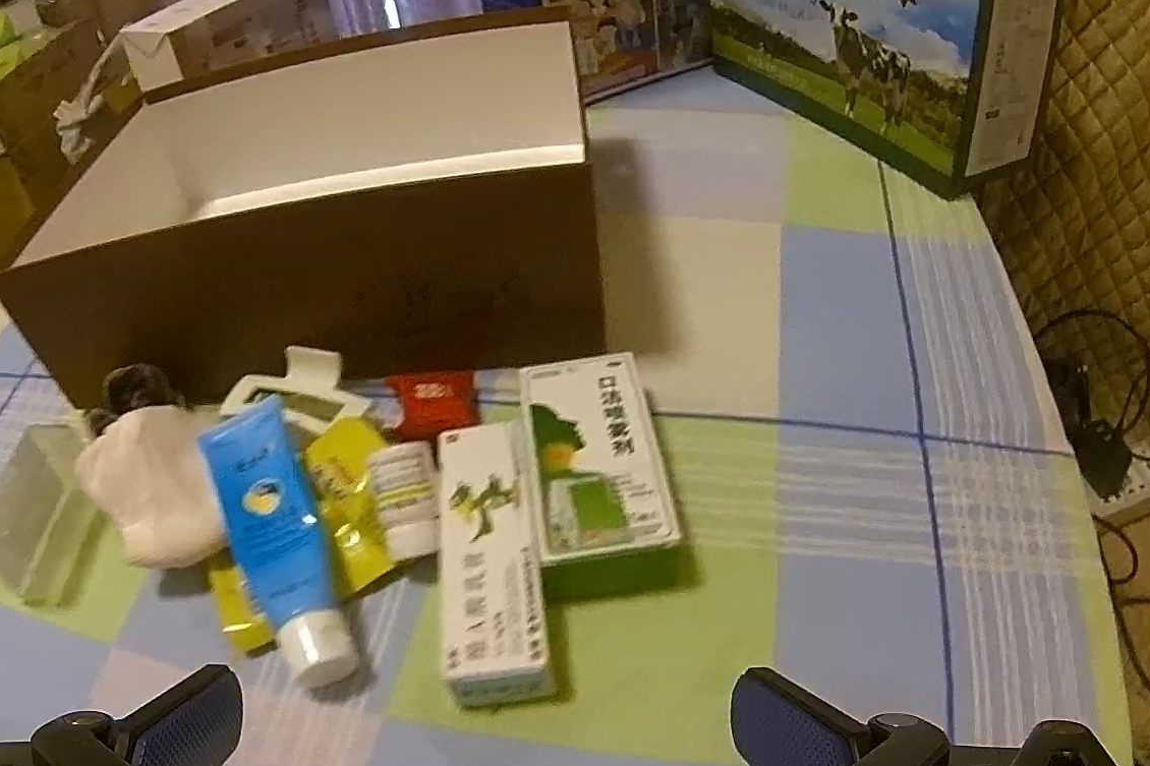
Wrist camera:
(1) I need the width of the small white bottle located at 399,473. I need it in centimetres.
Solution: roughly 2.6 centimetres
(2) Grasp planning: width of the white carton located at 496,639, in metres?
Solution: roughly 0.040 metres
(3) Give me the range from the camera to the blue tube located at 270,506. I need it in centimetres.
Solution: roughly 33.9 centimetres
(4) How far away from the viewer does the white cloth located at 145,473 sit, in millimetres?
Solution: roughly 340 millimetres
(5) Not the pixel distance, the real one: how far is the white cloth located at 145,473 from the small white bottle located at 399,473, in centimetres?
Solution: roughly 12.8 centimetres
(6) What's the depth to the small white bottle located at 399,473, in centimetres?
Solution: roughly 32.4 centimetres
